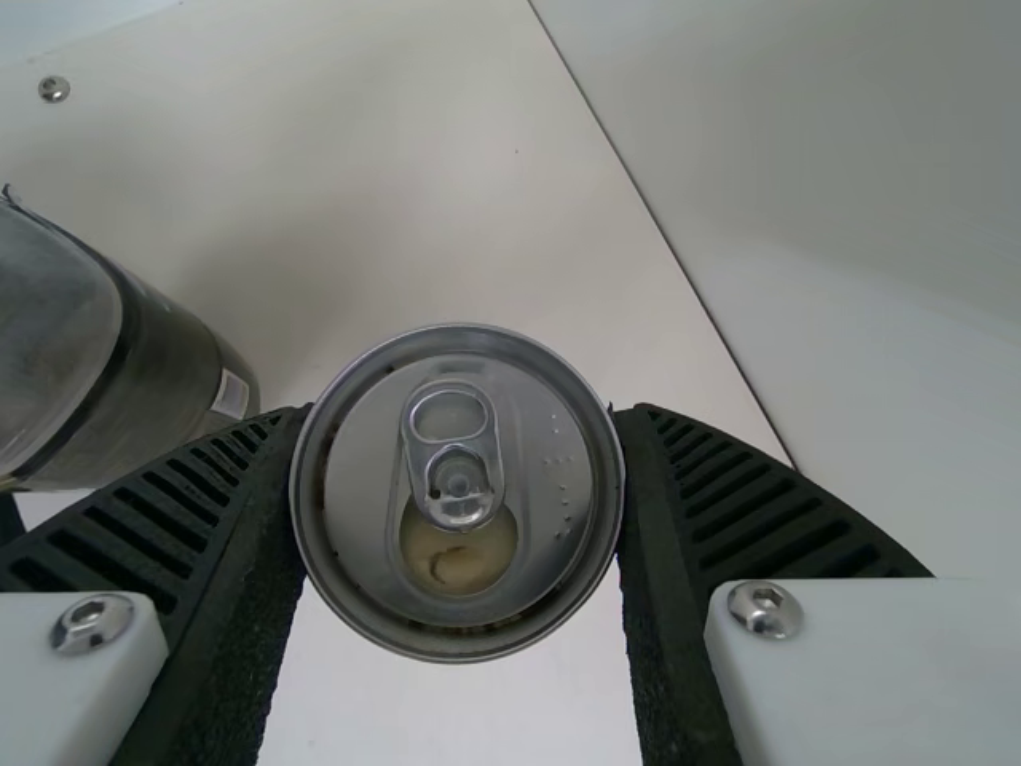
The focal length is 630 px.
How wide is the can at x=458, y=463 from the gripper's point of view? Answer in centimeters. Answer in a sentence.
That'd be about 5.1 centimeters.
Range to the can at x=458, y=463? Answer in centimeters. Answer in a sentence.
It's roughly 9.6 centimeters from the lens.
